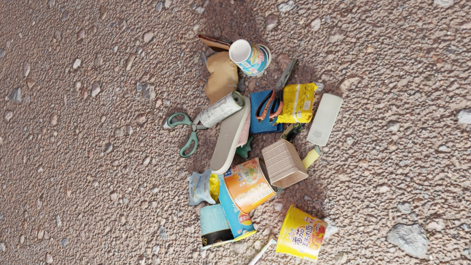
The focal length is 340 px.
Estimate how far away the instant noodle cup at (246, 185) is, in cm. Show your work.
Edge pixels: (239, 163), (260, 205)
Real span parallel to the image plane ≈ 13.5 cm
Apparent span = √((260 - 239)² + (205 - 163)²) = 47 px
Depth = focal length × real span / apparent span = 340 × 13.5 / 47 = 97.7 cm
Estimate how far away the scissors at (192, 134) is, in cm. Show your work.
Edge pixels: (175, 112), (192, 154)
Real span parallel to the image plane ≈ 15.7 cm
Apparent span = √((192 - 175)² + (154 - 112)²) = 45 px
Depth = focal length × real span / apparent span = 340 × 15.7 / 45 = 118.6 cm
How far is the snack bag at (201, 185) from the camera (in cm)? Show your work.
Edge pixels: (208, 168), (208, 203)
Real span parallel to the image plane ≈ 10.9 cm
Apparent span = 203 - 168 = 35 px
Depth = focal length × real span / apparent span = 340 × 10.9 / 35 = 105.9 cm
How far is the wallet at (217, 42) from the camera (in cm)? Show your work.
Edge pixels: (197, 36), (231, 45)
Real span parallel to the image plane ≈ 11.1 cm
Apparent span = √((231 - 197)² + (45 - 36)²) = 35 px
Depth = focal length × real span / apparent span = 340 × 11.1 / 35 = 107.8 cm
